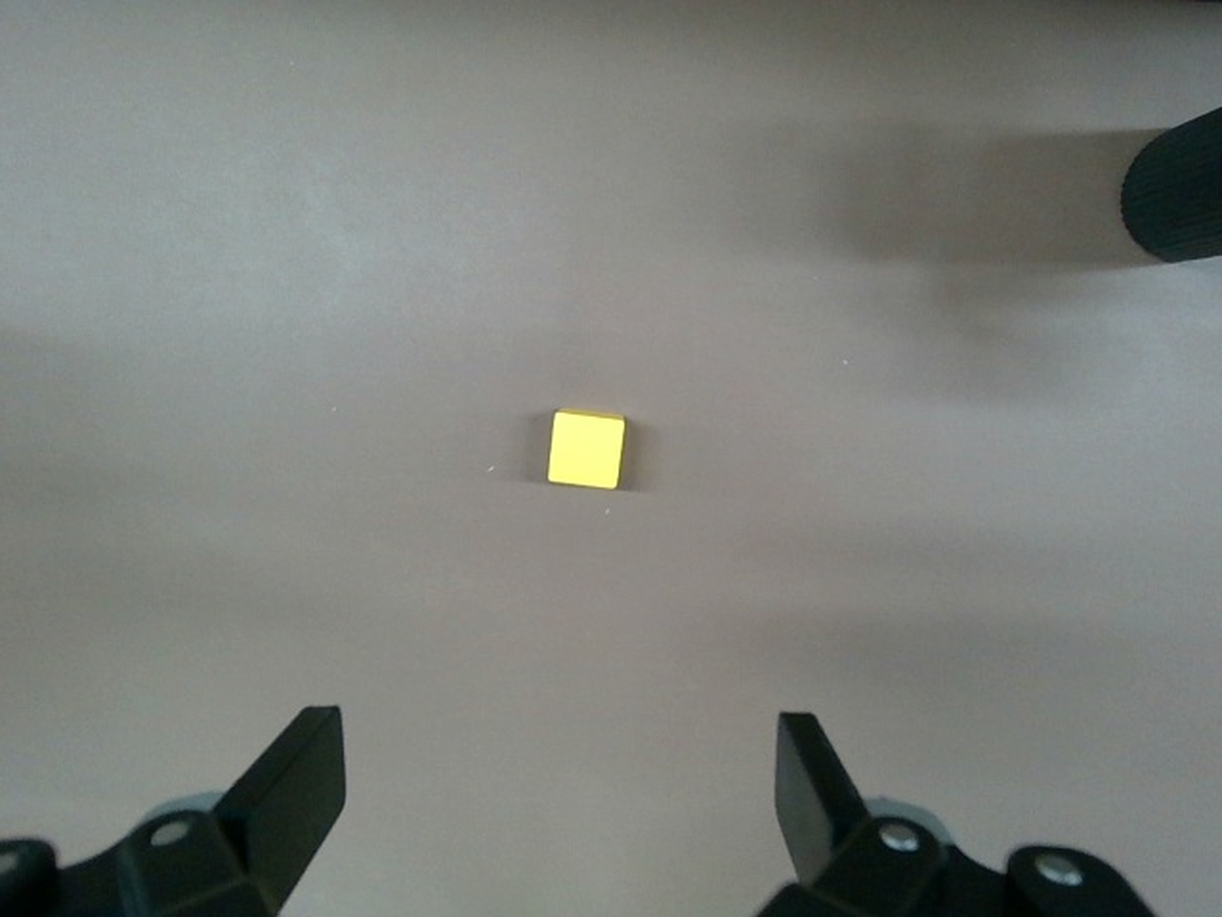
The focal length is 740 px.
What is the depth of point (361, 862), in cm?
63.1
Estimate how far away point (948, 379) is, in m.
0.560
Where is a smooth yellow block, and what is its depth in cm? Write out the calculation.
Pixel: (587, 440)
Edges: (582, 486), (590, 413)
Span in pixels = √((590 - 582)² + (486 - 413)²) = 73 px
Actual span ≈ 5.2 cm
Depth = focal length · actual span / span in pixels = 740 · 5.2 / 73 = 52.7 cm
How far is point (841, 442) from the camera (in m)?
0.569
